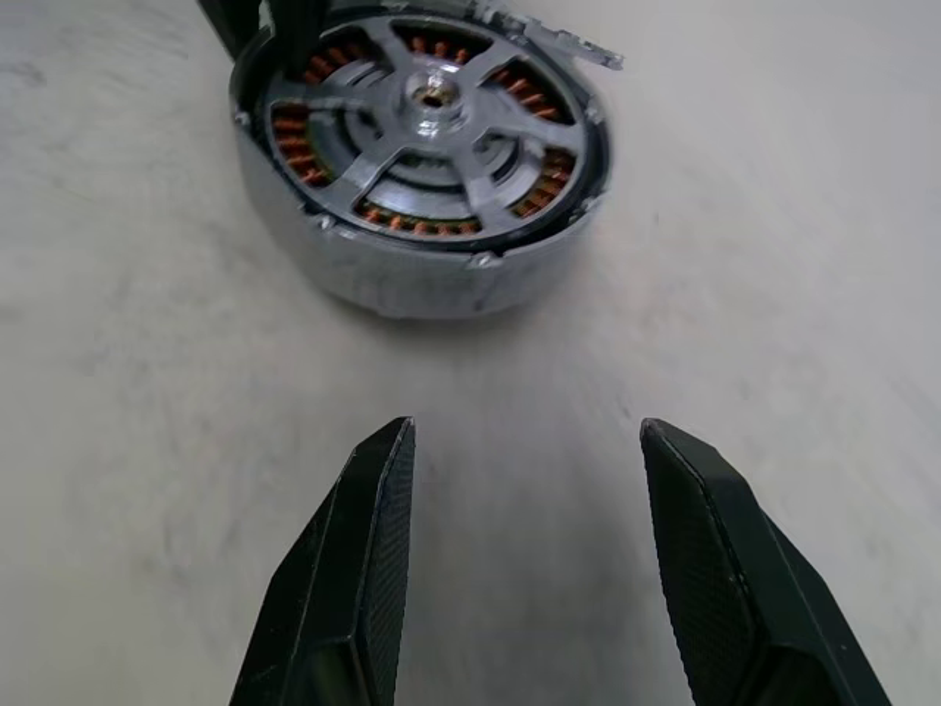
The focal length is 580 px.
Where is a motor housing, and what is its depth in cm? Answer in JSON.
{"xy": [427, 287], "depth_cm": 13.7}
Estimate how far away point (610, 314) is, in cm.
19.0
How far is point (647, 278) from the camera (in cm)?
20.5
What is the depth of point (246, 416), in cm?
14.0
